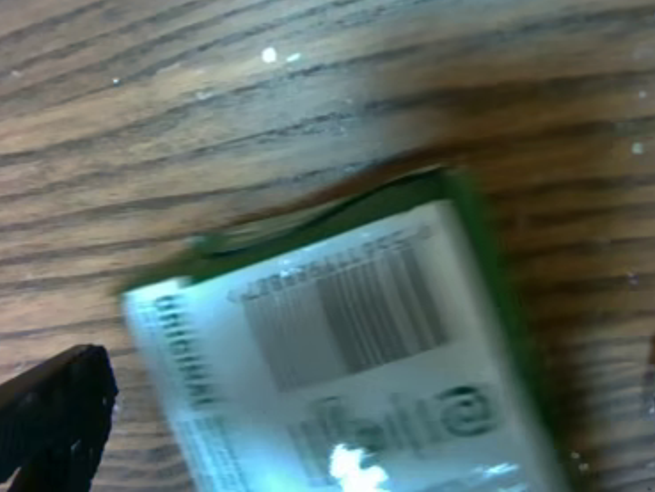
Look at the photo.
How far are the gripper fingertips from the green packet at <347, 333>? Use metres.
~0.013 metres
